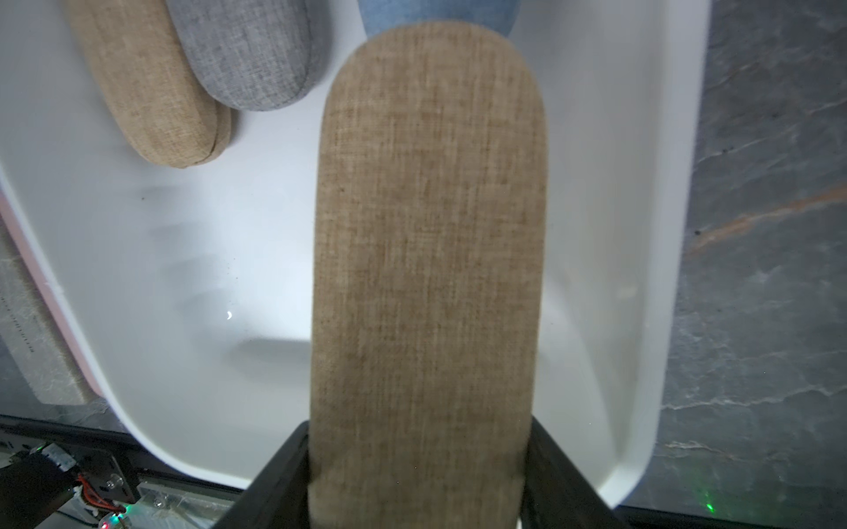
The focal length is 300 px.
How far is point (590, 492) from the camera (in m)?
0.063
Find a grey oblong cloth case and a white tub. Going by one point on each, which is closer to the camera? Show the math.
Grey oblong cloth case: at (251, 42), depth ~ 11.9 cm
White tub: at (172, 256), depth ~ 17.5 cm
Depths: 11.9 < 17.5
Closer to the camera: grey oblong cloth case
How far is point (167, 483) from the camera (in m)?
0.307
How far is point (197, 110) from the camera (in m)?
0.138
